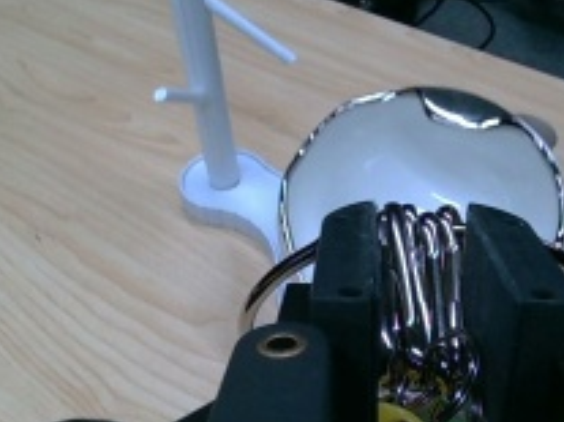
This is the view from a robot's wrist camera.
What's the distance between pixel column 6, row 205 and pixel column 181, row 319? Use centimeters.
16.0 centimeters.
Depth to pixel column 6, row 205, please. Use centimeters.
41.8 centimeters.
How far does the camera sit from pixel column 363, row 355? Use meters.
0.079 meters.
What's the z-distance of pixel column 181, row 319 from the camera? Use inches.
13.3 inches.
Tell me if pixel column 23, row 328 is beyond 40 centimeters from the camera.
No.
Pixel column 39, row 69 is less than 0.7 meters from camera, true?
Yes.
